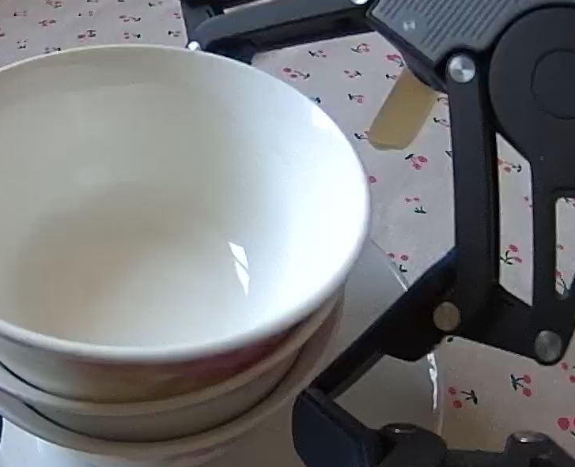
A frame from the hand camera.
How far off is pixel column 1, row 285 from pixel column 546, row 446 in cm? A rough figure will do. Digits only.
12
Camera distance of pixel column 393, row 314 in cm? A rough figure will do. Digits only.
15
Roughly how far is pixel column 357, row 69 from pixel column 470, row 361 in the actual scene in cm? A rough figure will do. Digits only.
24
Which object has the greater depth, pixel column 546, row 446 or pixel column 357, row 69?
pixel column 357, row 69
How far does pixel column 5, row 105 lie from the point of view of this shot in cm? A rough figure will do. Digits only.
14
Camera-to-pixel column 1, row 285 range in cm? A rough figure will do. Digits only.
13
